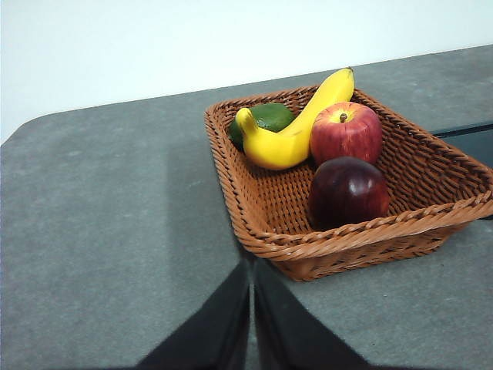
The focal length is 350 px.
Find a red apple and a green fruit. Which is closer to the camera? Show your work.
Red apple: pixel (346, 132), depth ≈ 32.3 cm
Green fruit: pixel (266, 118), depth ≈ 40.6 cm
Depths: 32.3 < 40.6
Answer: red apple
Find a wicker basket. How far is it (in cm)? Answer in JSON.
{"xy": [370, 238], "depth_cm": 21.6}
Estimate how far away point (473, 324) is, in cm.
22.5
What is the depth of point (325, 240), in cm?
21.6
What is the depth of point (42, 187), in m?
0.432
